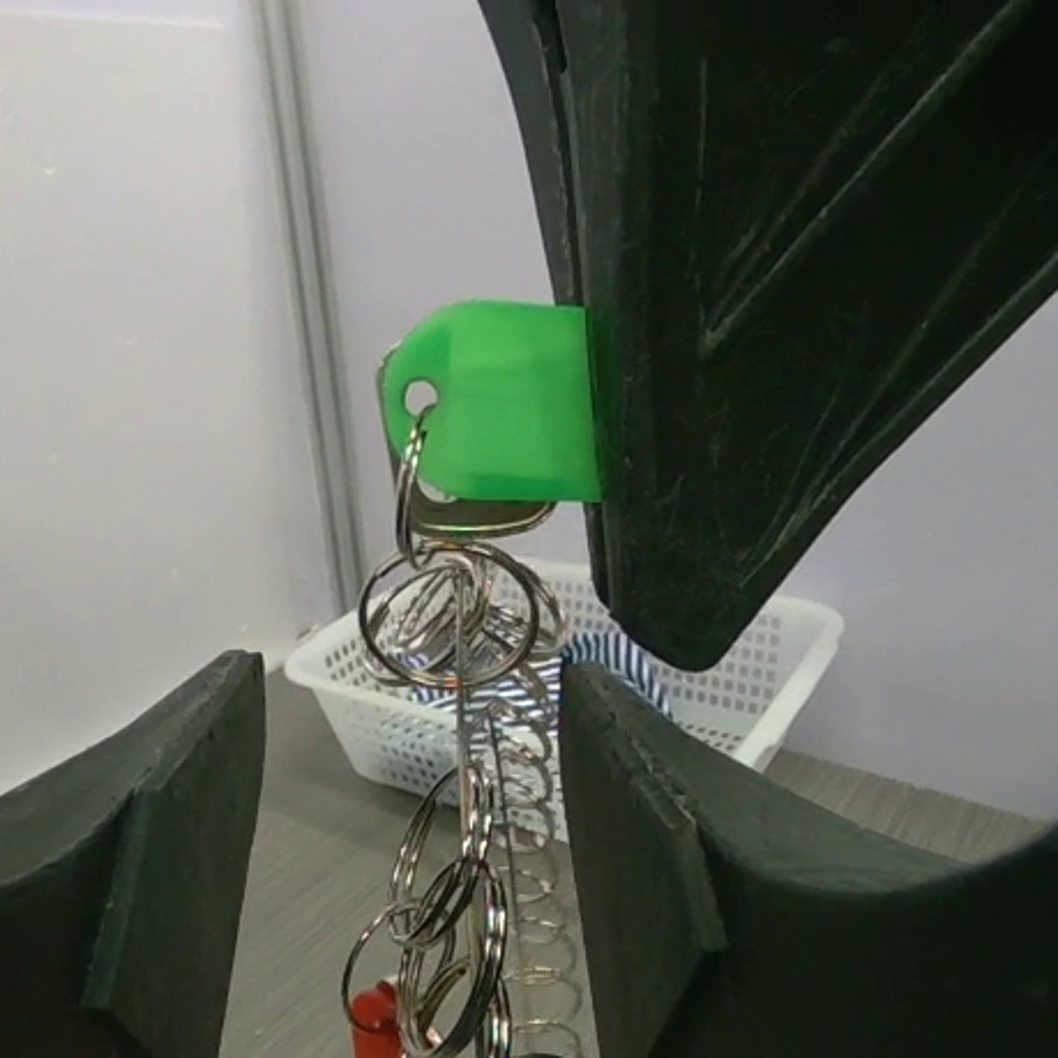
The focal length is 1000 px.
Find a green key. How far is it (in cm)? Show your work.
Location: (496, 356)
Edges: (381, 401), (588, 401)
Apparent span = 588 - 381 = 207 px
Physical span ≈ 2.3 cm
Depth = focal length × physical span / apparent span = 1000 × 2.3 / 207 = 11.1 cm
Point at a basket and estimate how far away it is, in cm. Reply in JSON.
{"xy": [734, 704], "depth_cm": 77.9}
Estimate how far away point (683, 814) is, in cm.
8.5
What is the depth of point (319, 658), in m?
0.761
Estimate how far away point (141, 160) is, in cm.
80.9
